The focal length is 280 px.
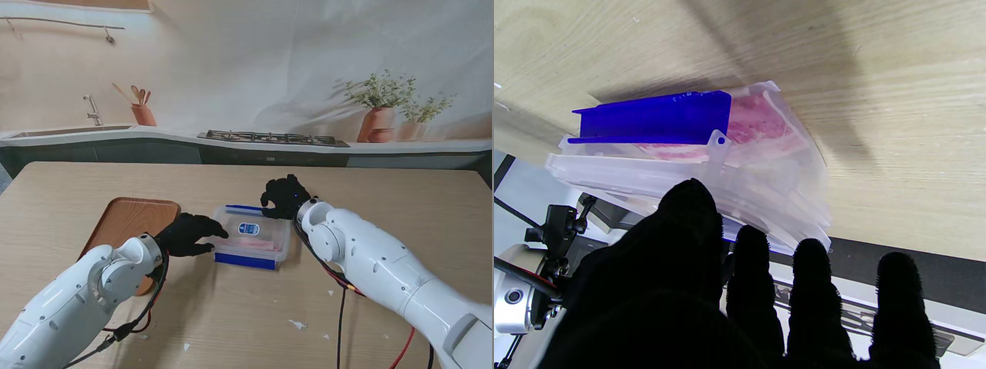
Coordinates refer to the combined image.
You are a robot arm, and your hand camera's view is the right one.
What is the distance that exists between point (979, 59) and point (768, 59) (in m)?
0.084

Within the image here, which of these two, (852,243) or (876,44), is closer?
(876,44)

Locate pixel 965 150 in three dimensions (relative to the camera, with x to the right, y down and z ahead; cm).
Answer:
(13.1, -2.0, 16.4)

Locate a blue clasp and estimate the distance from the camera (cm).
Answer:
[653, 119], 16.8 cm

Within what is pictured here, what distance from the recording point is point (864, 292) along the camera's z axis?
454mm

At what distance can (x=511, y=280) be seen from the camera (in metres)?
0.230

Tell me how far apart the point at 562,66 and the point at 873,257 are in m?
0.498

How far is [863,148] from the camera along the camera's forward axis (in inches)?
7.68

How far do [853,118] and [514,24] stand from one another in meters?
0.218

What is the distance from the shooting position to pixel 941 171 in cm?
19.4

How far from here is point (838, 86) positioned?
14.2cm

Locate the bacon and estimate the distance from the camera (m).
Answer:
[755, 123], 0.173 m

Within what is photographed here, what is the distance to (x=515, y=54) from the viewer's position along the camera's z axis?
0.204 meters

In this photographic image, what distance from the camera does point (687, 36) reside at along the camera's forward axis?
0.455 ft

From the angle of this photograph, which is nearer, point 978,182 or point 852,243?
point 978,182

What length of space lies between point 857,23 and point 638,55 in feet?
0.390

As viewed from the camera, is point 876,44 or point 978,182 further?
point 978,182

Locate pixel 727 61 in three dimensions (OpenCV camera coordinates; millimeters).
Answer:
(-7, -65, 148)

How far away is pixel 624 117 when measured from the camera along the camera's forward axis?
187 mm
